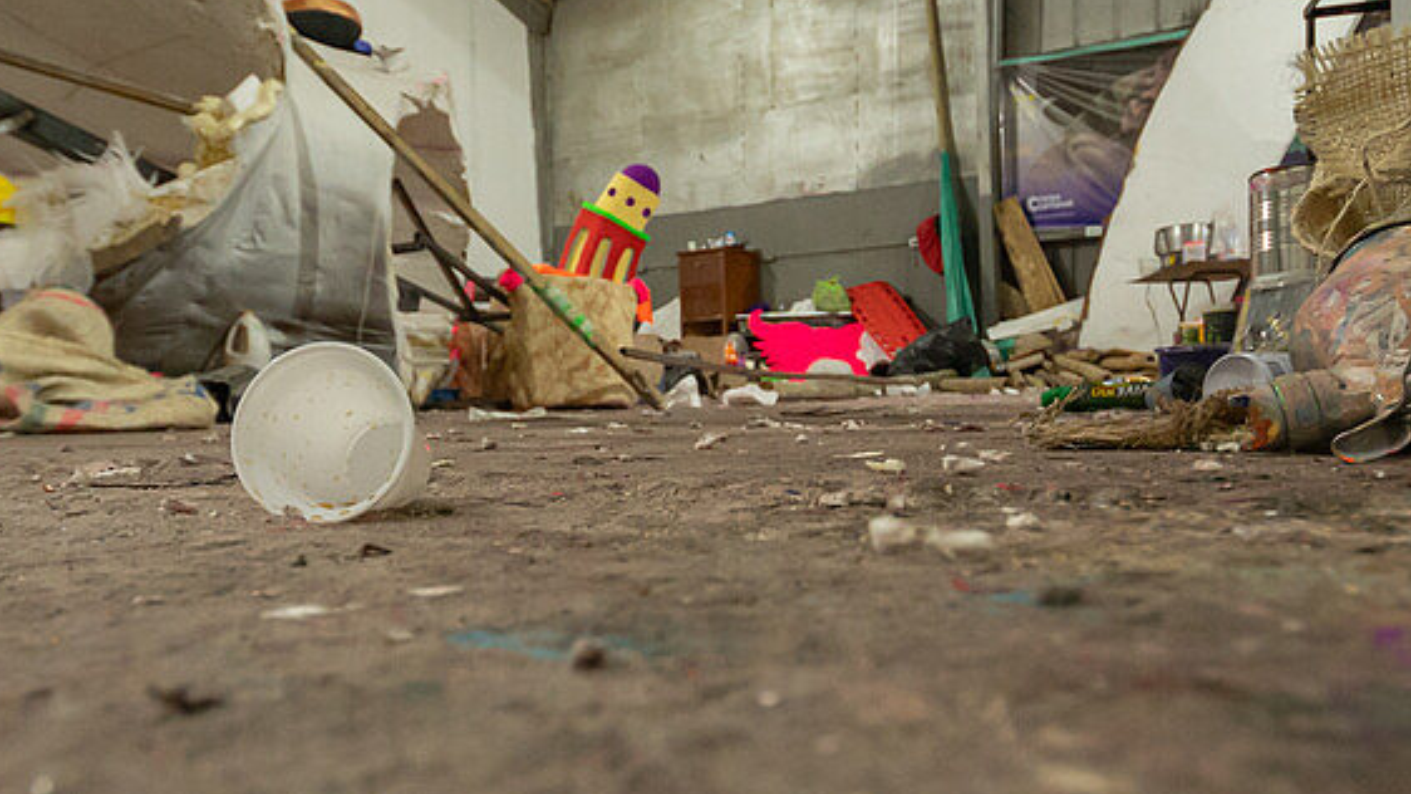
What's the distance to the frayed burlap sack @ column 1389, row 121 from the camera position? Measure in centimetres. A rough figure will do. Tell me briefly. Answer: It's about 96 cm away.
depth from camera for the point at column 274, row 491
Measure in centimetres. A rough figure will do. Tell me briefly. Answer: 58 cm or so.
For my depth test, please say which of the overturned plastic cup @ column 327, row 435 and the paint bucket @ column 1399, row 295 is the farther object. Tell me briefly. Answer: The paint bucket is more distant.
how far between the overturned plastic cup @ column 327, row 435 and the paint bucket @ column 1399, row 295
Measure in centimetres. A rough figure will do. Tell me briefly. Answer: It comes to 73 cm.
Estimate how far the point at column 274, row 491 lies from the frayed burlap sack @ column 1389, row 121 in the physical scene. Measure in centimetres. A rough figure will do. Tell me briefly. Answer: I get 91 cm.
